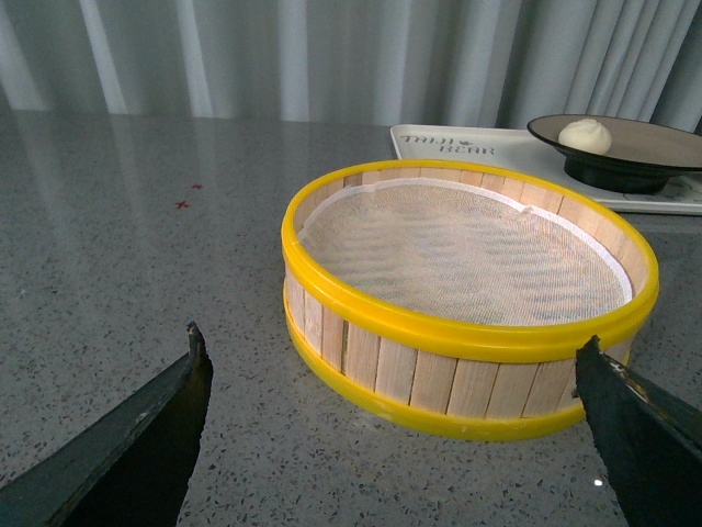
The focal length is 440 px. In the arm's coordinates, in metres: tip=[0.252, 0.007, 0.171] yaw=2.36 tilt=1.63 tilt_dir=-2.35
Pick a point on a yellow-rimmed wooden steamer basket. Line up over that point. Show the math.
Yellow-rimmed wooden steamer basket: pixel (432, 373)
Where the gripper would land: below the image
Gap right in the image ≈ 0.029 m
Gap up in the image ≈ 0.071 m
Image right, in the arm's axes = (cos(yaw), sin(yaw)) = (cos(2.36), sin(2.36)) = (-0.710, 0.704)
Image up, in the arm's axes = (-sin(yaw), cos(yaw)) = (-0.704, -0.710)
Move = gap right × image right + gap up × image up = 0.029 × (-0.710, 0.704) + 0.071 × (-0.704, -0.710) = (-0.071, -0.030) m
Target = tip + move = (0.252, 0.007) + (-0.071, -0.030) = (0.181, -0.023) m
Length of the move = √((-0.071)² + (-0.030)²) = 0.077 m
Already lined up (within 0.02 m)? 0.077 ≥ 0.02, so no
